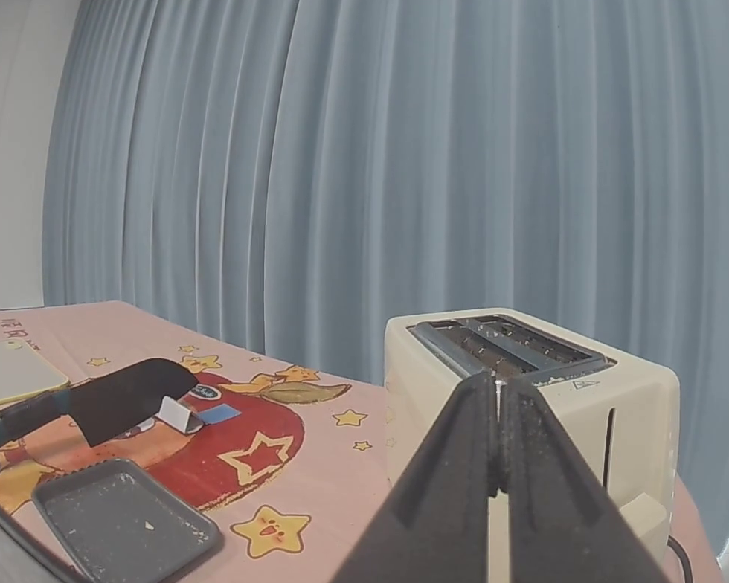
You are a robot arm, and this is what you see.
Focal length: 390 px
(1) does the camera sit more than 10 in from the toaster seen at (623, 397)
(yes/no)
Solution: no
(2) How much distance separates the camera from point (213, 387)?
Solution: ~22.8 in
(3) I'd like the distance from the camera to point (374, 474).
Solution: ~15.1 in
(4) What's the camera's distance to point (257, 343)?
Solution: ~56.8 in
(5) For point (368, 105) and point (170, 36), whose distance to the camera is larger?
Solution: point (170, 36)
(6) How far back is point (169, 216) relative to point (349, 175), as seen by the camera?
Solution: ~22.9 in
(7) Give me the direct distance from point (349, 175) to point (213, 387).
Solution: ~31.5 in
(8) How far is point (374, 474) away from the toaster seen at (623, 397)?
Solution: ~10.9 in
